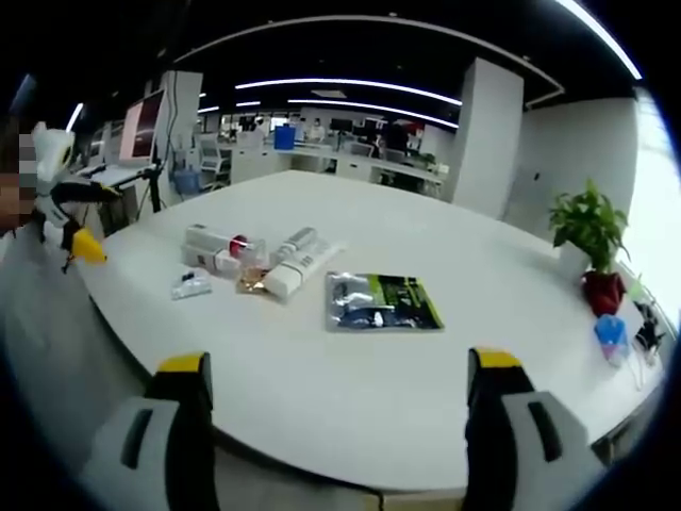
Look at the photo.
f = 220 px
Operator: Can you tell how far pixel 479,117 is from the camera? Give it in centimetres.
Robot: 180.8 cm
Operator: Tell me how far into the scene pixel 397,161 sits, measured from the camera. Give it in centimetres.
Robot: 333.0 cm
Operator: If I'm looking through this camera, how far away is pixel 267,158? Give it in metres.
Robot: 2.541 m
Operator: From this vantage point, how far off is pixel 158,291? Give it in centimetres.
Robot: 24.0 cm
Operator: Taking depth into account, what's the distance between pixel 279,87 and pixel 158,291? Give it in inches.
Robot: 219.1 in
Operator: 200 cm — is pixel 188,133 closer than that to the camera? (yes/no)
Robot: No
